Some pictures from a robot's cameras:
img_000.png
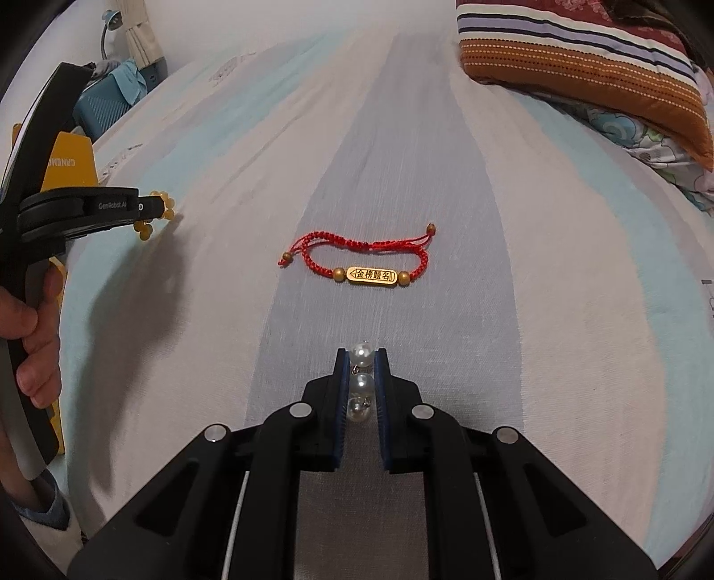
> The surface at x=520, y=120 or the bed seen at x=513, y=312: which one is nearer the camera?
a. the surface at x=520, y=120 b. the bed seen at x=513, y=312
b.
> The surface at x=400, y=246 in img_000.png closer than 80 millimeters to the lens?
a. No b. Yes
a.
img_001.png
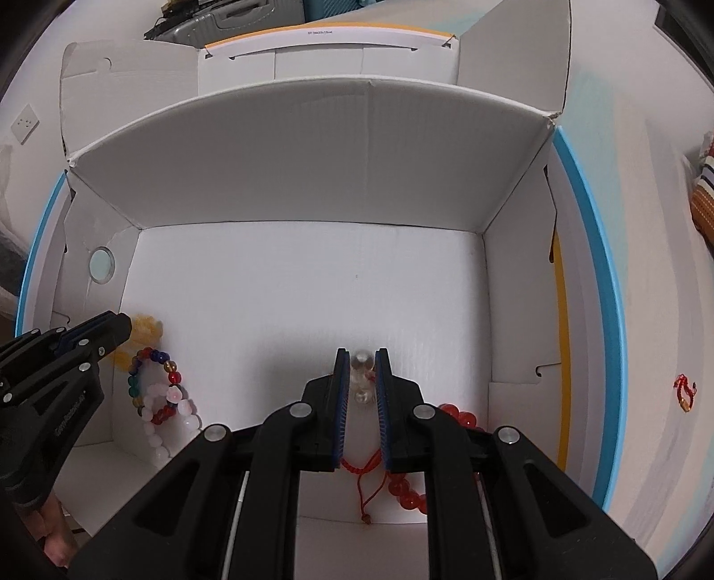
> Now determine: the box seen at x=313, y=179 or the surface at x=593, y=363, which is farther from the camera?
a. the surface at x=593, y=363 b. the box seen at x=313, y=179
b.
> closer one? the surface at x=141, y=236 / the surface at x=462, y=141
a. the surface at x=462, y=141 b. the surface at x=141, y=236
a.
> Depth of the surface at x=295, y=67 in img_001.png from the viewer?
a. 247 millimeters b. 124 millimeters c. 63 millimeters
a.
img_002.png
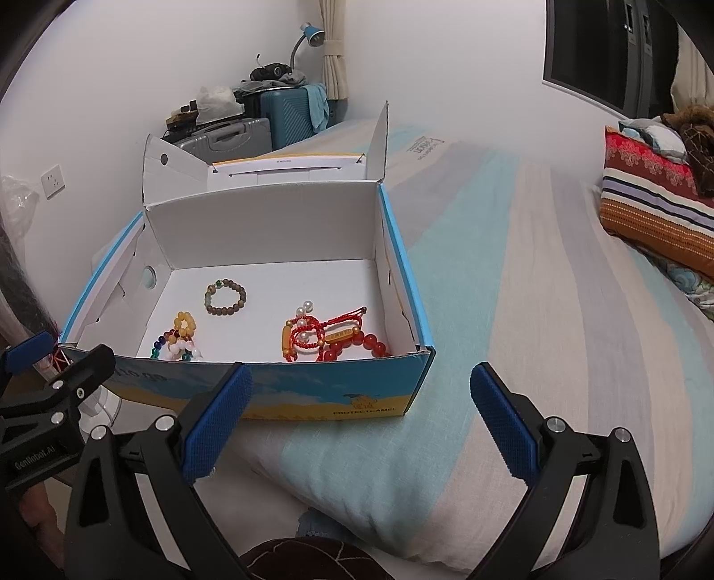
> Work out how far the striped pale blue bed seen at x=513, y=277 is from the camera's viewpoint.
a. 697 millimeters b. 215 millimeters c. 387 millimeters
c.
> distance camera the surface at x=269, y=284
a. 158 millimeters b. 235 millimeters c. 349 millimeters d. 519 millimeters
c.
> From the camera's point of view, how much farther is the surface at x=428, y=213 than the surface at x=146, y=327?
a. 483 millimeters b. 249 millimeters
b.
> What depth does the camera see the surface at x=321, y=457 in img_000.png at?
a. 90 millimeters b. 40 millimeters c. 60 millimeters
c.
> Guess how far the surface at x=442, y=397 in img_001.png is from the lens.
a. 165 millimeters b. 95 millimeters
a.
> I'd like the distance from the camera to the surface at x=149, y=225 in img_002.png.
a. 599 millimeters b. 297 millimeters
b.
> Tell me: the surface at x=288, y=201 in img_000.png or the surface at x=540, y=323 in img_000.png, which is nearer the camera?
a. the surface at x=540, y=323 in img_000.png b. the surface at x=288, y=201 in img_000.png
a.
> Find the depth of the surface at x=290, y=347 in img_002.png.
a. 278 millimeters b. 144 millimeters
a.
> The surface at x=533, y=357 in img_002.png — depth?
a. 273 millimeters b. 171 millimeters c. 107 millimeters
a.
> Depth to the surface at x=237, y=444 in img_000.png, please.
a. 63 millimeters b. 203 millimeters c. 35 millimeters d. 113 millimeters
a.
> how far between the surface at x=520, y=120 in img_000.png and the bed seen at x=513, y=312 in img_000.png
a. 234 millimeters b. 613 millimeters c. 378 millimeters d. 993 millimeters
c.
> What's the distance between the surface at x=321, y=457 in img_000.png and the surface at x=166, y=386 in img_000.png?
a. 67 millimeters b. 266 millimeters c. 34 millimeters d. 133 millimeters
d.
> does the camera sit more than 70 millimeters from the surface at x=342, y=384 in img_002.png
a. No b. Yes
b.
